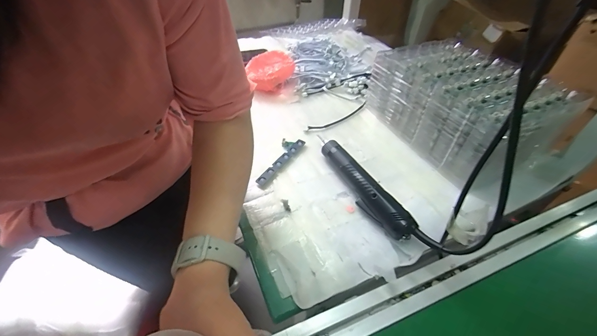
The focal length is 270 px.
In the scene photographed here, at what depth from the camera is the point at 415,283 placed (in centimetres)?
34.1

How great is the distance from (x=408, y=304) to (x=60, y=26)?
1.310 feet

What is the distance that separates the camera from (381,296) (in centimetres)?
32.8

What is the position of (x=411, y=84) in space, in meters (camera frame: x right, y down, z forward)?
(0.199, -0.147, 0.475)

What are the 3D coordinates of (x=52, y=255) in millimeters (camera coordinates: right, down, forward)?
(-603, 214, 664)

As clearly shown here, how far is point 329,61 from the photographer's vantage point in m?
0.700

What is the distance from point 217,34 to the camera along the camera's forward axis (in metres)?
0.233

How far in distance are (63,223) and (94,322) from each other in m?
0.346

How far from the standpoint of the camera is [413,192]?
427 mm

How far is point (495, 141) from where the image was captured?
0.241 metres

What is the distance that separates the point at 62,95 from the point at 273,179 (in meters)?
0.304

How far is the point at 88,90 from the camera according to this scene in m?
0.185

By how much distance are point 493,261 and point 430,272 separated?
9.3 cm

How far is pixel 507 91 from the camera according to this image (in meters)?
0.443

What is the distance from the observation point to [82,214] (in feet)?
1.179

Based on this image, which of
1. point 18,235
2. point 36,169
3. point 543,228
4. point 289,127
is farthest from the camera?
point 289,127

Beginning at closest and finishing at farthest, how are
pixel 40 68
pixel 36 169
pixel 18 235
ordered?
1. pixel 40 68
2. pixel 36 169
3. pixel 18 235

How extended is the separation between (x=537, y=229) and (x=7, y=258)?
6.325ft

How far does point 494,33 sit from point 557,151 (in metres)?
2.018

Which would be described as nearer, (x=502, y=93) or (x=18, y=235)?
(x=18, y=235)

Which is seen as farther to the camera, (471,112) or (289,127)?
(289,127)

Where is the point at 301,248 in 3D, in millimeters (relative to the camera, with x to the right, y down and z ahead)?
(3, 108, 363)
